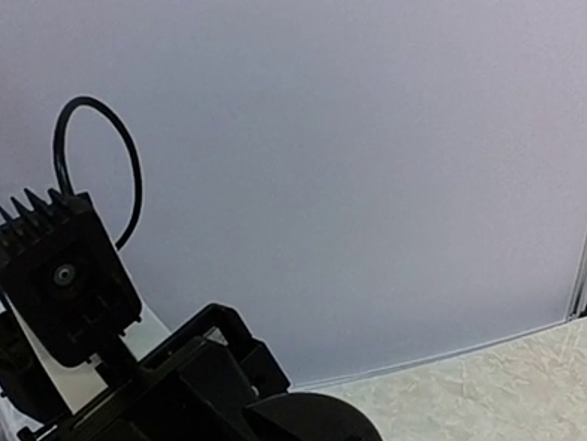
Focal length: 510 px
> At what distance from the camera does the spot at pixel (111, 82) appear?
49.1 cm
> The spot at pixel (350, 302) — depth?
66.5 cm
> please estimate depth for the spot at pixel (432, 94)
58.0 cm
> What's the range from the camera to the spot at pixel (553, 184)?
67.7 cm
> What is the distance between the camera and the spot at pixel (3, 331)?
28.3 cm
